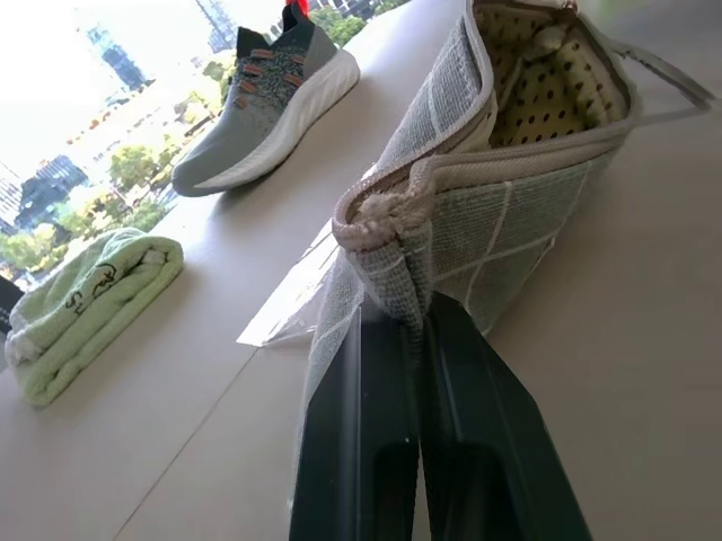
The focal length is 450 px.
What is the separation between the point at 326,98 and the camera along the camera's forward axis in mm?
511

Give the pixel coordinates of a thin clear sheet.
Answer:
[288, 303]

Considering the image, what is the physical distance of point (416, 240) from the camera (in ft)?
0.232

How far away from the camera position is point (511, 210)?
0.104 meters

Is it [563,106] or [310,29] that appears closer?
[563,106]

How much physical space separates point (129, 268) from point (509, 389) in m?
0.389

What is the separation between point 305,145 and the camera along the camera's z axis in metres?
0.468

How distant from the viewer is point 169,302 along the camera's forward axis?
370mm

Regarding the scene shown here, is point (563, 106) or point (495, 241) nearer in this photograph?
point (495, 241)

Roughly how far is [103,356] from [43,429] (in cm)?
6.6

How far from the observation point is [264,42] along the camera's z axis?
444 mm

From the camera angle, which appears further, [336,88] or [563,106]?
[336,88]

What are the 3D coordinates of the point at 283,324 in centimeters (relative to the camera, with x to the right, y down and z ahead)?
(-4.0, 2.5, 24.4)

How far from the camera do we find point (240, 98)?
0.446m

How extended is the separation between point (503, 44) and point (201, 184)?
1.182ft

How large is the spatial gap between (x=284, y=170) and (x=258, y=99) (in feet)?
0.259

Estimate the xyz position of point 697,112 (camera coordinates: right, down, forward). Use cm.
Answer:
(13.6, -6.7, 17.8)

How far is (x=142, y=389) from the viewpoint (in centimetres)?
28.0
